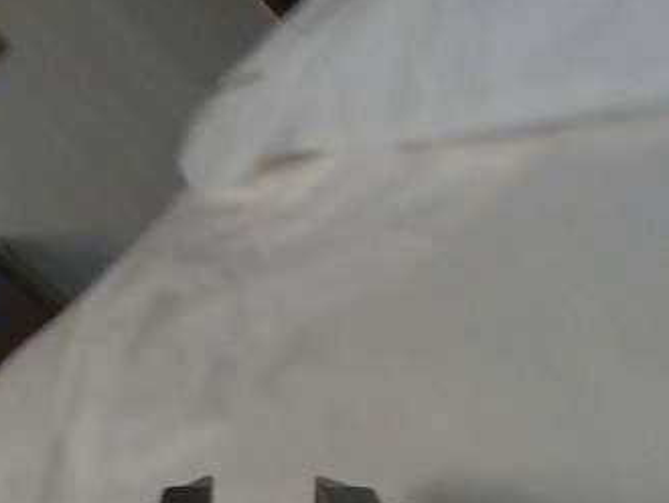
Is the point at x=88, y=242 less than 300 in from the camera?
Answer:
Yes
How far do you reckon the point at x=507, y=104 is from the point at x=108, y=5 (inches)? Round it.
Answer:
128 in
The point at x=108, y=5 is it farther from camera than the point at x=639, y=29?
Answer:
Yes
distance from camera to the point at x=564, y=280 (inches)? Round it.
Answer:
10 in
